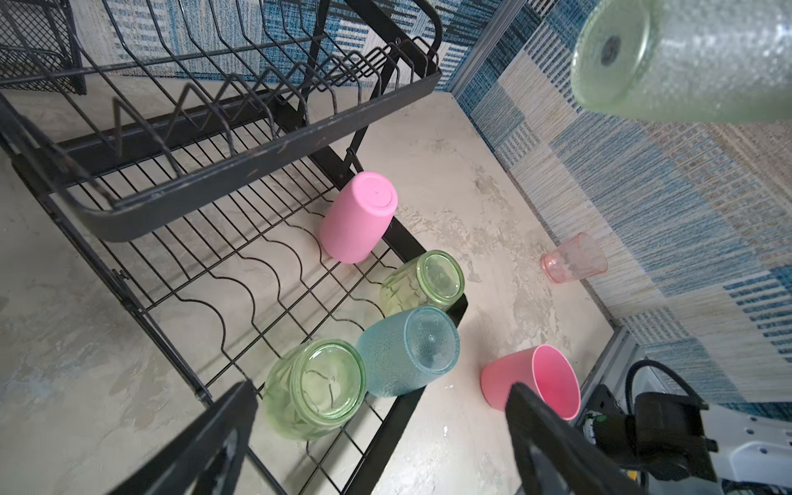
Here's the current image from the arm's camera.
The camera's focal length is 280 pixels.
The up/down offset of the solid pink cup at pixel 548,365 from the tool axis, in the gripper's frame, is 22.8 cm down.
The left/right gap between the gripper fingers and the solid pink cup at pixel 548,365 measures 23.6 cm to the right.
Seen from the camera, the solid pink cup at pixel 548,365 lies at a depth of 38.0 cm.
